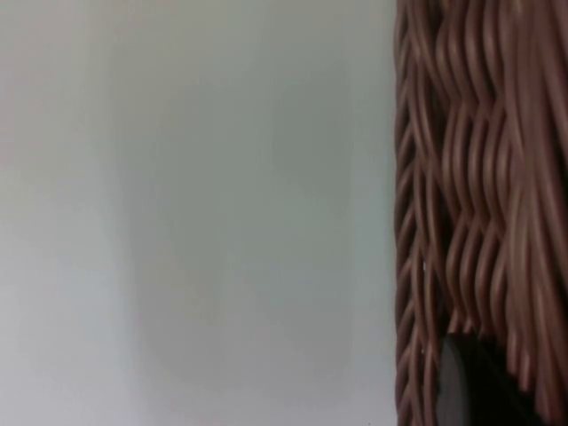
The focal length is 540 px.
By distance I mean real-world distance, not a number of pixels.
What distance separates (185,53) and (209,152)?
1.68 inches

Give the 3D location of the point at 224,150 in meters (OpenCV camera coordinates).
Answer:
(-0.028, -0.033, 0.245)

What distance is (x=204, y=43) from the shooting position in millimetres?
235

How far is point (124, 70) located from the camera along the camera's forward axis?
0.23 metres

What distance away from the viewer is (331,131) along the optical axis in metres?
0.26

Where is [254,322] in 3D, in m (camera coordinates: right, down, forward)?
(-0.016, 0.048, 0.261)

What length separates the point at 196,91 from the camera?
23.7 cm

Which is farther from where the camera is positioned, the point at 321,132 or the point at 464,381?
the point at 321,132

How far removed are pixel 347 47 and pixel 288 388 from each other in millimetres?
167

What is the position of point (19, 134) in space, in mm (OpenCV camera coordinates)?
(-107, -35, 219)

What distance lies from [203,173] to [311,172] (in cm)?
5.1

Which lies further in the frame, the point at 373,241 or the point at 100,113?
the point at 373,241

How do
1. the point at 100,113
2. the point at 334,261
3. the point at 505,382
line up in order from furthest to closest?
1. the point at 334,261
2. the point at 100,113
3. the point at 505,382

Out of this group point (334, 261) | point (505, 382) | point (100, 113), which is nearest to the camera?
point (505, 382)

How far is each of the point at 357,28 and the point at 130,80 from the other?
10.5cm

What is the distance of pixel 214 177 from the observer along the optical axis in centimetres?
24.5

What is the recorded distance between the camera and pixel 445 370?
4.94 inches

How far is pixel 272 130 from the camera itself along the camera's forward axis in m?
0.25

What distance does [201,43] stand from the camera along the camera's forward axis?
0.770 feet

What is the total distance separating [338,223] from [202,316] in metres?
0.08

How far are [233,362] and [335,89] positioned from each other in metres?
0.14

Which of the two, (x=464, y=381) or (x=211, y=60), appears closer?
(x=464, y=381)

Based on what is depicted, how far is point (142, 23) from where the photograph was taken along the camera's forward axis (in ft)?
0.74
